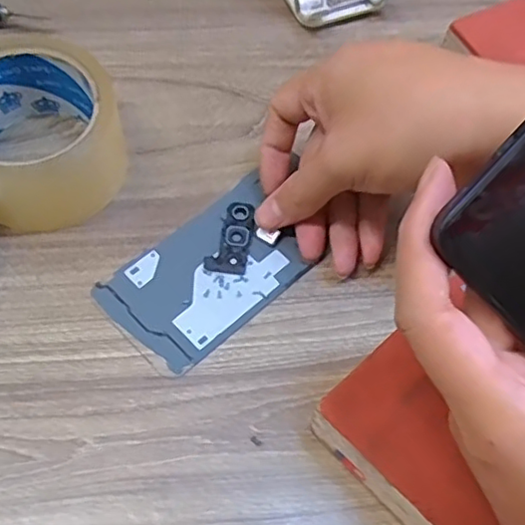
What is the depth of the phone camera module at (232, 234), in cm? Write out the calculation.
Edge pixels: (239, 202), (222, 273)
True size: about 4.2 cm
Apparent size = sqrt((239 - 222)^2 + (273 - 202)^2) = 73 px
Focal length: about 610 px
Distance = focal length * true size / apparent size = 610 * 4.2 / 73 = 35.1 cm
